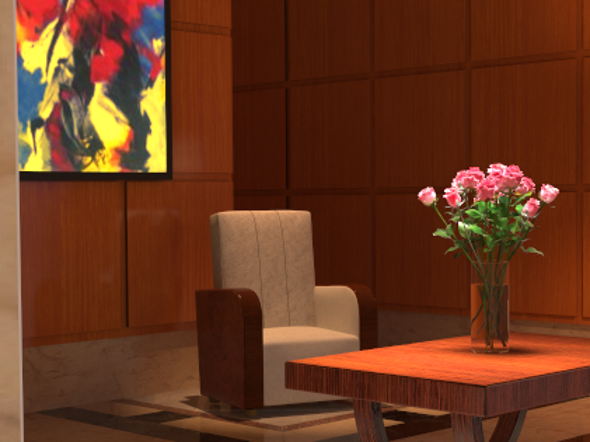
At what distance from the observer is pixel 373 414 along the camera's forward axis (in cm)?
375

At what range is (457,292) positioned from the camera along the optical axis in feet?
27.1

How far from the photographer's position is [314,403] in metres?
6.23

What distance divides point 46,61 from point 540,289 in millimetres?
3535

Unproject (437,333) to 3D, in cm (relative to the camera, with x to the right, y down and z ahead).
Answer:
(96, 76, 844)

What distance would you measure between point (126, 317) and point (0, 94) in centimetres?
619

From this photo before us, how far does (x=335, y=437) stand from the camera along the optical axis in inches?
211

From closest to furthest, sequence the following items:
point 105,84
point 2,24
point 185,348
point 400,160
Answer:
point 2,24 < point 105,84 < point 185,348 < point 400,160

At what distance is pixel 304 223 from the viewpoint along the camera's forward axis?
6.45 m

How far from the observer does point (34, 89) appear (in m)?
5.84

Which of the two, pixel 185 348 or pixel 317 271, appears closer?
pixel 185 348

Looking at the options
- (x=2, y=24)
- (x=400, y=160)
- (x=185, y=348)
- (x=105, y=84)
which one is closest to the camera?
(x=2, y=24)

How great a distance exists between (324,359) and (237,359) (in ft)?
6.75

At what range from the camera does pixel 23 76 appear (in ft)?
19.0

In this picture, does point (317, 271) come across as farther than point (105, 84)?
Yes

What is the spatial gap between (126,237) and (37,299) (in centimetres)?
66

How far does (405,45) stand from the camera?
27.9 feet

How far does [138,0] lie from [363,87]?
278 cm

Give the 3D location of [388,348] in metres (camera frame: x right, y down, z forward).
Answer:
(0.30, 0.42, 4.09)

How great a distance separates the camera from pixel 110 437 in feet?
17.5

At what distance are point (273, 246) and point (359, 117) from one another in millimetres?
2664

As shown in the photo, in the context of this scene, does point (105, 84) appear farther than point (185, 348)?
No

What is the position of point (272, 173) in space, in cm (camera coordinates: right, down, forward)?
(-17, -36, 938)
